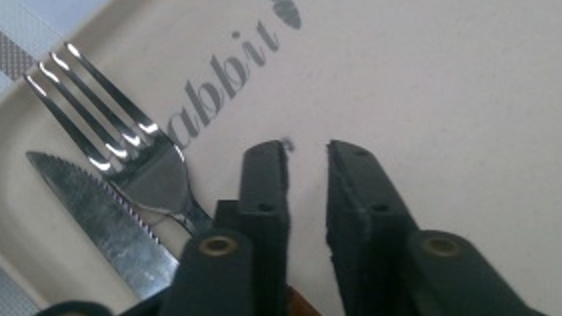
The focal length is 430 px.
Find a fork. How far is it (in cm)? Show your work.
Location: (149, 177)
Edges: (100, 169), (149, 120)
Span in the image = √((149 − 100)² + (169 − 120)²) = 69 px
True span ≈ 2.3 cm
Depth = focal length × true span ÷ span in the image = 430 × 2.3 ÷ 69 = 14.3 cm
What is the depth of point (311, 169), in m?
0.140
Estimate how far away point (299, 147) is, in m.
0.143
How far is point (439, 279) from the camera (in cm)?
6.3
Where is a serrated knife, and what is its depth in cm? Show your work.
Location: (143, 261)
Edges: (84, 230), (122, 198)
Span in the image = √((122 − 84)² + (230 − 198)²) = 50 px
True span ≈ 1.5 cm
Depth = focal length × true span ÷ span in the image = 430 × 1.5 ÷ 50 = 12.9 cm
